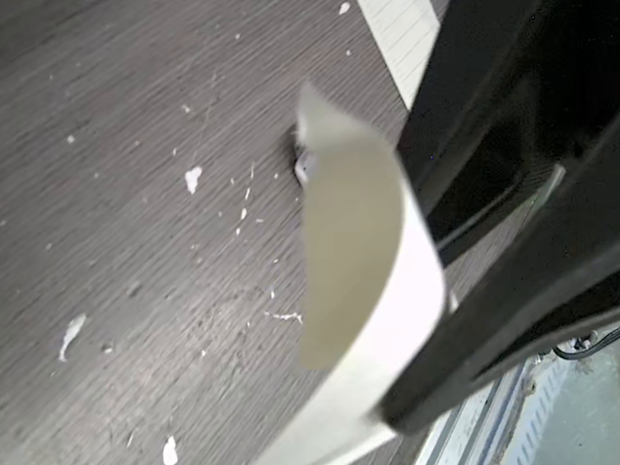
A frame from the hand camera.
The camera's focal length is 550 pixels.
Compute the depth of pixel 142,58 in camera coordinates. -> about 8.9 inches
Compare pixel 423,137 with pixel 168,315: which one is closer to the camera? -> pixel 423,137
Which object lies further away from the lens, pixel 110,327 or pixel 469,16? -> pixel 110,327
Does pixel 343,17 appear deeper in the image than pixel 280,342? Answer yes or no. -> yes
